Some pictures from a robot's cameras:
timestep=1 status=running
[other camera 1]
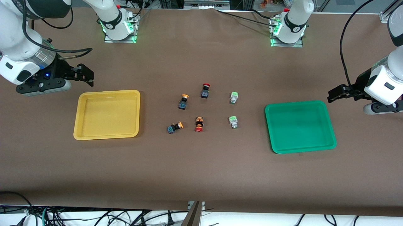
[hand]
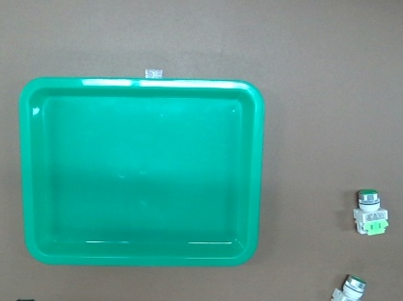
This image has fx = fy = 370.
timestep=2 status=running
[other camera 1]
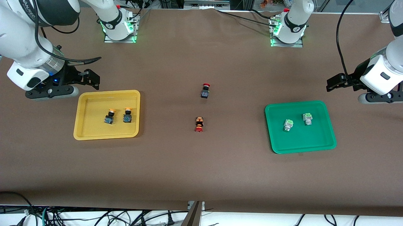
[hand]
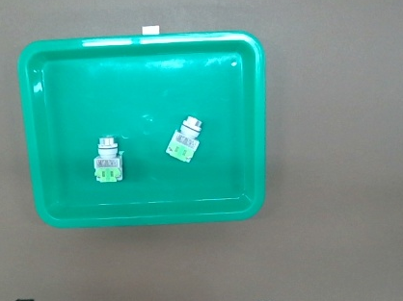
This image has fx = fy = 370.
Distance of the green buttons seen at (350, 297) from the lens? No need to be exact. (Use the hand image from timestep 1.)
57 cm.

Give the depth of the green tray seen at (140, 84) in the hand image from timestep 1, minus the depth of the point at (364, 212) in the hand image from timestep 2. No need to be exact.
-10 cm.

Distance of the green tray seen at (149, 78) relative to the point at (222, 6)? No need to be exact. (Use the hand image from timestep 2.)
14 cm.

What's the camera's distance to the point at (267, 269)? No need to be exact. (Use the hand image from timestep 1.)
58 cm.

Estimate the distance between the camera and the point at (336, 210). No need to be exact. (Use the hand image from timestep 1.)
58 cm.

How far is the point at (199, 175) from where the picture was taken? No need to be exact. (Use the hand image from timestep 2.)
56 cm.

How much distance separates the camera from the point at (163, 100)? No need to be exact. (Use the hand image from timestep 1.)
53 cm.

